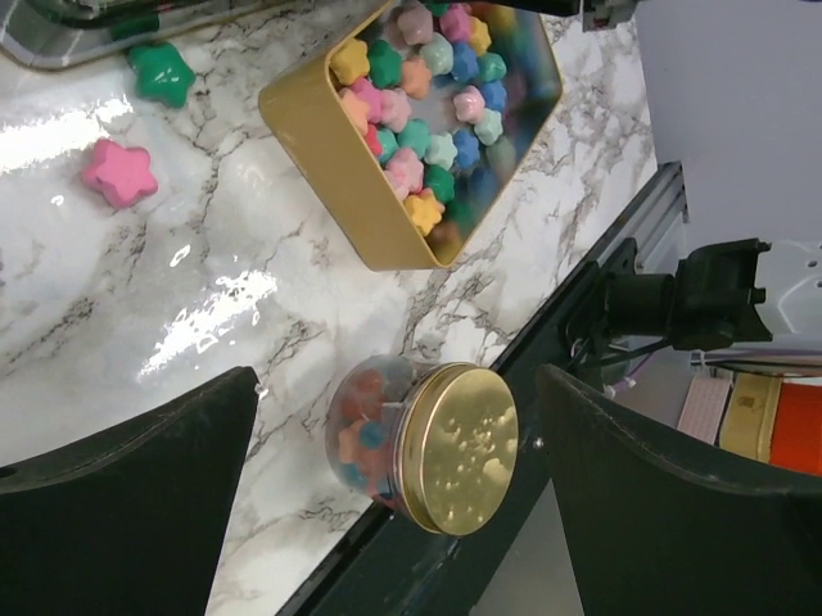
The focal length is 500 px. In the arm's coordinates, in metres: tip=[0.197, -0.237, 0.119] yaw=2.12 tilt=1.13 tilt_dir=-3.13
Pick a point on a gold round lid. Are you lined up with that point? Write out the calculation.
Gold round lid: at (460, 436)
Going straight down, the gripper lands at: (222, 359)
Error right in the picture ≈ 0.087 m
Error up in the picture ≈ -0.039 m
Picture right, in the arm's axes = (cos(yaw), sin(yaw)) = (cos(2.12), sin(2.12)) = (-0.522, 0.853)
Picture up, in the arm's axes = (-sin(yaw), cos(yaw)) = (-0.853, -0.522)
Move = error right · picture right + error up · picture up = 0.087 · (-0.522, 0.853) + (-0.039) · (-0.853, -0.522) = (-0.012, 0.095) m
Target = tip + move = (0.197, -0.237) + (-0.012, 0.095) = (0.185, -0.142) m
Distance to move = √((-0.012)² + 0.095²) = 0.096 m
Lined up (within 0.02 m)? 0.096 ≥ 0.02, so no
